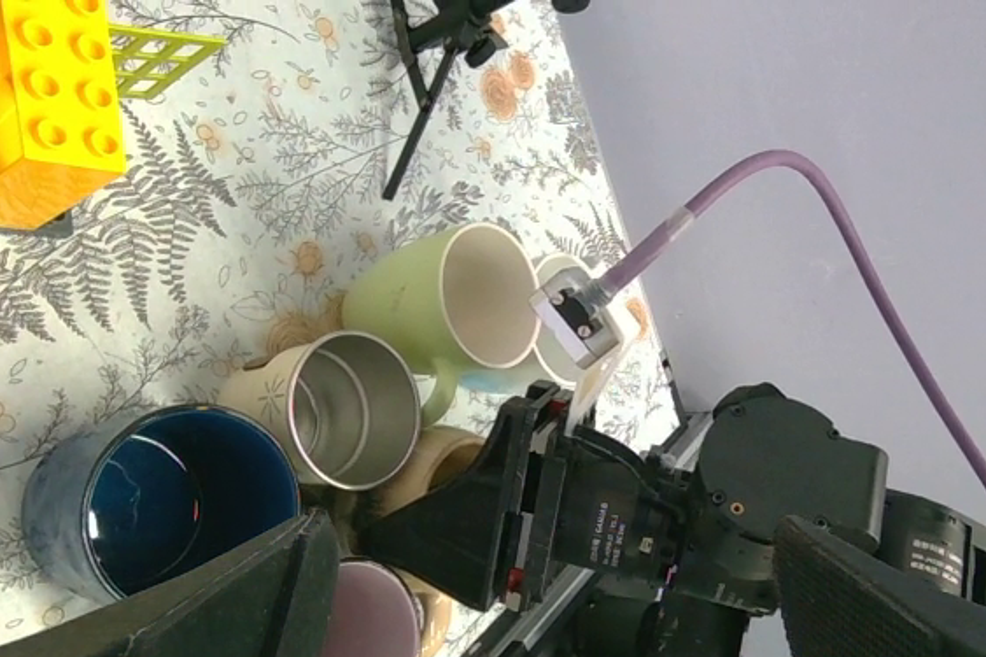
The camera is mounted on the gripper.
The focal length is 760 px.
<question>Held up as a printed transparency and seen from its printed side, which side of the pale green mug would the yellow block @ column 25, row 105 be on, left or right?
A) right
B) left</question>
<answer>B) left</answer>
<question>Which word, right or left, makes 'the yellow block @ column 25, row 105 is not to the ___ of the gripper' false from the camera's view?
A) left
B) right</question>
<answer>A) left</answer>
